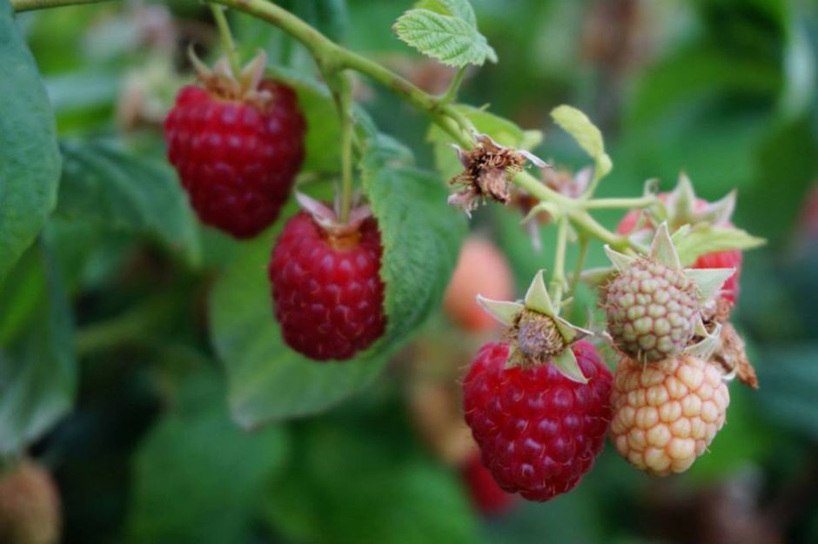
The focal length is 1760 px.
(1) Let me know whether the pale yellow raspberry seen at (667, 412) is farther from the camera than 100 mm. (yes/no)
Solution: Yes
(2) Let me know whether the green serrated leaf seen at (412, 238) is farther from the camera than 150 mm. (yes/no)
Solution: Yes
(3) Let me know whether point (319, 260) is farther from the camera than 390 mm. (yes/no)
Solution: No
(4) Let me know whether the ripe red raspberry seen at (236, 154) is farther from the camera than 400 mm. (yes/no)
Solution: No
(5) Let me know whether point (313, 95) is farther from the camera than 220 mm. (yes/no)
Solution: Yes
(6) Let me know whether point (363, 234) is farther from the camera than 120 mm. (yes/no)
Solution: Yes
